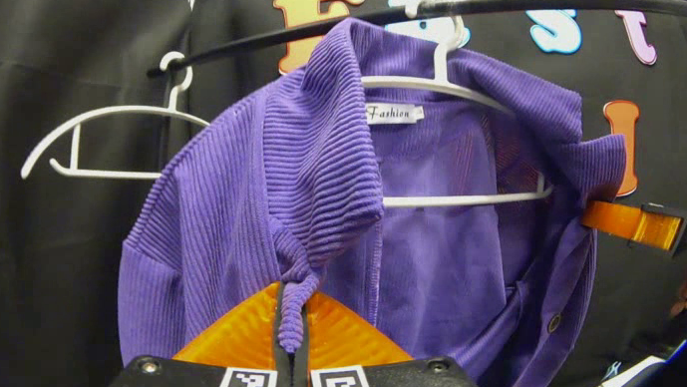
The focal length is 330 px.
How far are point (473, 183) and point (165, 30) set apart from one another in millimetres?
921

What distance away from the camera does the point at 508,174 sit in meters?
0.26

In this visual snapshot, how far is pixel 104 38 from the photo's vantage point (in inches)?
18.56

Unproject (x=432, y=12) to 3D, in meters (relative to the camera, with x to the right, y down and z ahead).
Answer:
(0.080, -0.163, 0.217)

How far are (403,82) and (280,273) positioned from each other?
0.17 meters

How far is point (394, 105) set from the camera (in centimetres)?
22.4

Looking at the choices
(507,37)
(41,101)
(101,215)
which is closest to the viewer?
(41,101)

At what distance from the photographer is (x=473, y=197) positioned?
0.25 meters

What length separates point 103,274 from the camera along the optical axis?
0.52 m

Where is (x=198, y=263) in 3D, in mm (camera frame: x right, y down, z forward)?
(-75, 46, 156)

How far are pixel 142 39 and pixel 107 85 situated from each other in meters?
0.21

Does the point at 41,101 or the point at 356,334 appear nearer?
the point at 356,334

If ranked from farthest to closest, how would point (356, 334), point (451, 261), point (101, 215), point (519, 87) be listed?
point (101, 215)
point (451, 261)
point (519, 87)
point (356, 334)

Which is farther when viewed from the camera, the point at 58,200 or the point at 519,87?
the point at 58,200

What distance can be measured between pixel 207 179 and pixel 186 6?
1.02 metres

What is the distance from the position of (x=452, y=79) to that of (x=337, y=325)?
21.8 cm

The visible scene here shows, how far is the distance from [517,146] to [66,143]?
68.7cm

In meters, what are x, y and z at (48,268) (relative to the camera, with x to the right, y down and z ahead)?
(-0.506, 0.196, 0.374)

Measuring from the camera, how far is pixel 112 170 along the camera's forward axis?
1.838 ft

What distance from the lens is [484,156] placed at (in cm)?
24.7

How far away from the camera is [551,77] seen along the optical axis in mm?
680

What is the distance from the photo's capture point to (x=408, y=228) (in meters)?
0.25

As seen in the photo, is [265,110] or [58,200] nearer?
[265,110]
